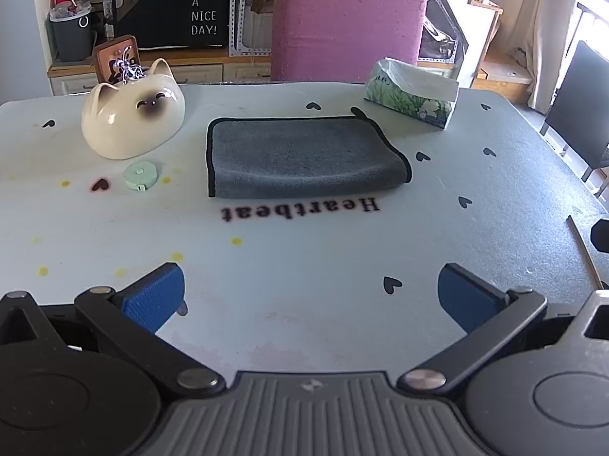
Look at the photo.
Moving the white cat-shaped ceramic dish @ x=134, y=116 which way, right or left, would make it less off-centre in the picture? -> right
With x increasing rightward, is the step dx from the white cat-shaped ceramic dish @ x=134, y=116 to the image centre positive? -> yes
